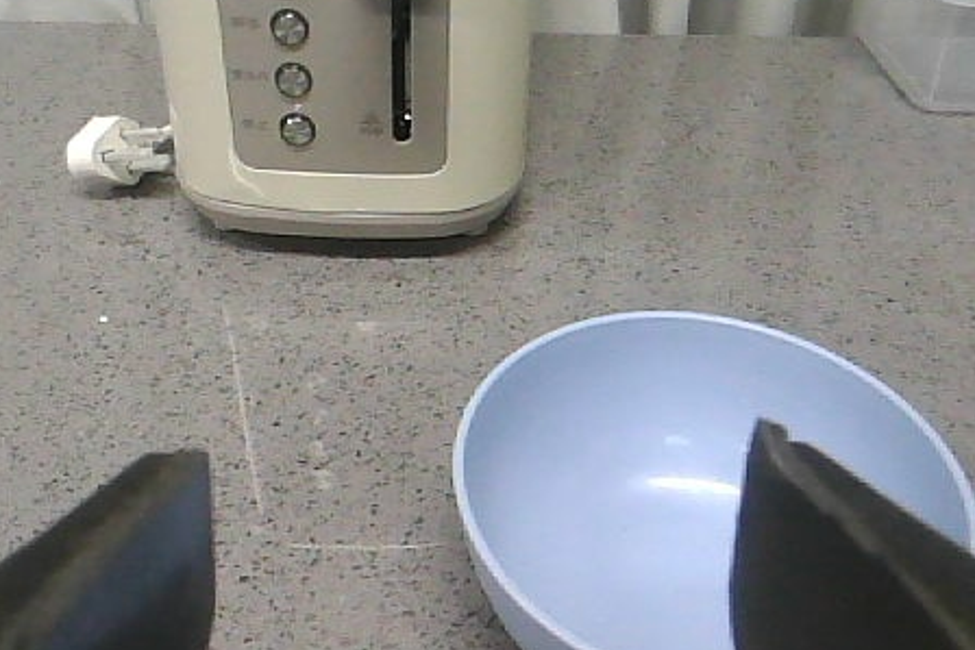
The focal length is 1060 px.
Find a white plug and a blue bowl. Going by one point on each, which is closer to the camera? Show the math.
White plug: at (114, 151), depth: about 47.3 cm
Blue bowl: at (603, 440), depth: about 33.8 cm
Comparison: 33.8 < 47.3
Closer: blue bowl
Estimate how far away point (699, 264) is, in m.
0.46
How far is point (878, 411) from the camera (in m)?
0.31
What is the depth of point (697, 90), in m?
0.60
